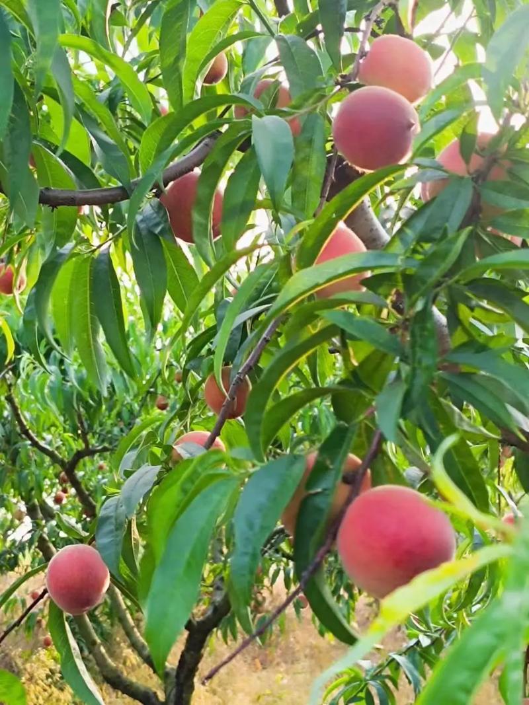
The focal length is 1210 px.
### Can I get the width of the ripe red peach seen at x=392, y=538 in cm?
7.0 centimeters

### How far should the jaws open to grab the thin twig seen at x=318, y=557 in cm?
0.6 centimeters

### The thin twig seen at x=318, y=557 is how far from the camera in cm?
74.3 centimeters

### At what distance from the camera does the ripe red peach seen at x=392, y=538 appear in cm?
73.9 centimeters

### For this image, determine the depth of the green leaf seen at x=317, y=527. (in cm)
75.8 centimeters

